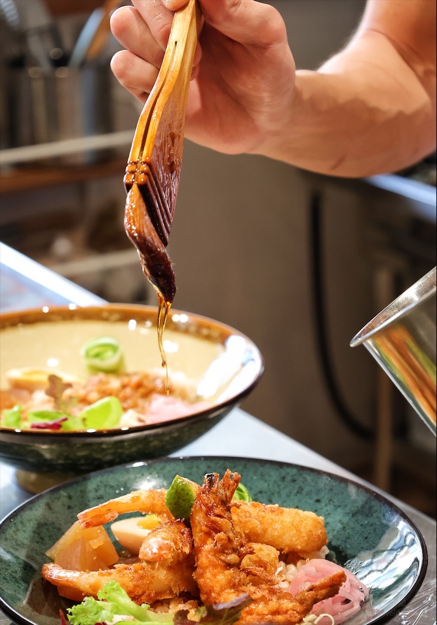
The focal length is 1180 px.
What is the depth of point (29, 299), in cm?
99.3
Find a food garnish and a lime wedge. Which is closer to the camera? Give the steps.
Food garnish: at (103, 354), depth ~ 88.2 cm
Lime wedge: at (181, 497), depth ~ 61.6 cm
Comparison: 61.6 < 88.2
Closer: lime wedge
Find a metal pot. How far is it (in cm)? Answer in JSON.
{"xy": [60, 107], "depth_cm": 162.9}
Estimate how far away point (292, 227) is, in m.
1.921
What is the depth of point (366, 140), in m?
1.032
